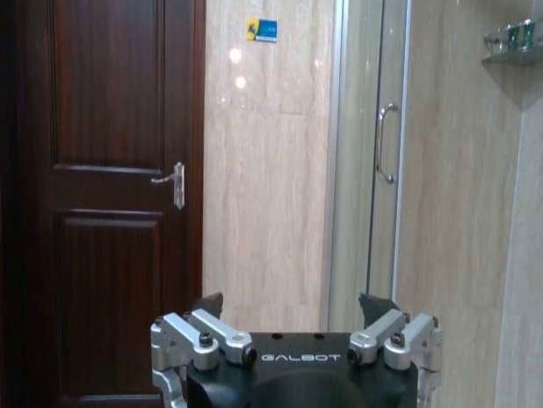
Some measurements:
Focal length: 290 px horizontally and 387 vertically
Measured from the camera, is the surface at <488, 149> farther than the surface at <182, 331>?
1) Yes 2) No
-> 1
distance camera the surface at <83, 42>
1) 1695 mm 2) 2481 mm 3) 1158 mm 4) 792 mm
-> 3
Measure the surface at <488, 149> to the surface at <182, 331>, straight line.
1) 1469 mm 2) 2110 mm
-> 1
